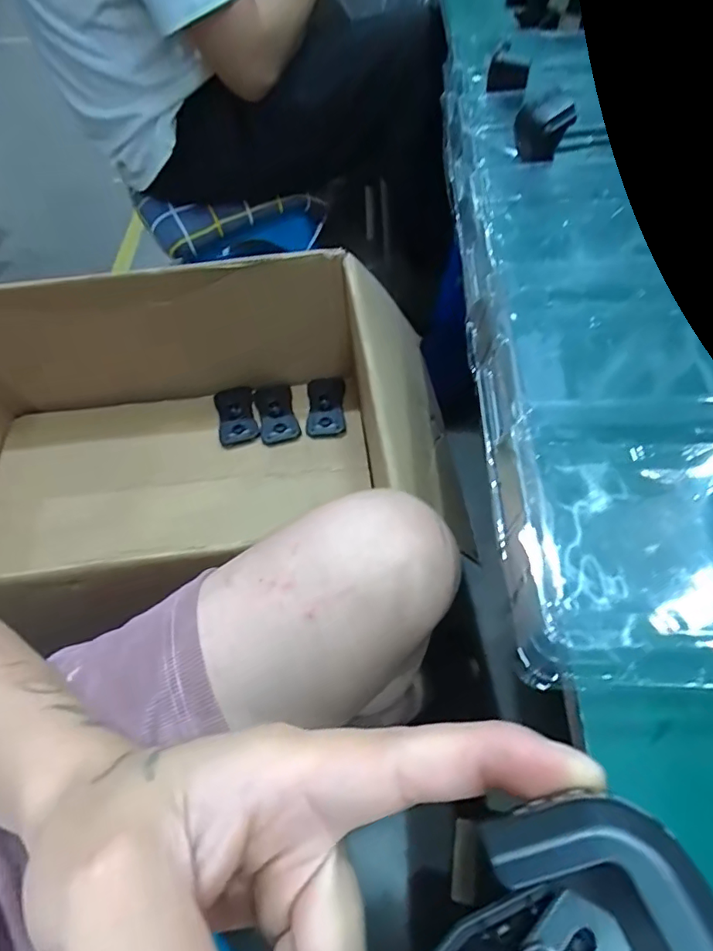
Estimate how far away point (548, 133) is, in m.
0.34
